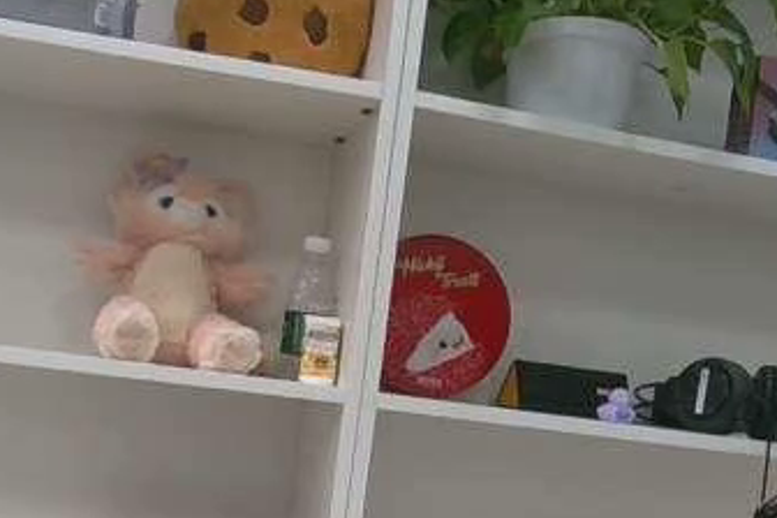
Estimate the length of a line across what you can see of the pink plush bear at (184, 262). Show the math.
True span ~ 21.7 cm
Opposite edges: (84, 252), (259, 270)
Apparent span = sqrt((259 - 84)**2 + (270 - 252)**2) = 176 px
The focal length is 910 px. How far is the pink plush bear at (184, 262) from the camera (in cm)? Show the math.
Depth = focal length * true span / apparent span = 910 * 21.7 / 176 = 112.2 cm
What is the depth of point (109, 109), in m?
1.186
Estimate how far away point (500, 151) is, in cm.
115.6
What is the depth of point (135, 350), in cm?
101.7
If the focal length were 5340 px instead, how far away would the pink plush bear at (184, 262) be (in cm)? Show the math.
Depth = focal length * true span / apparent span = 5340 * 21.7 / 176 = 658.4 cm
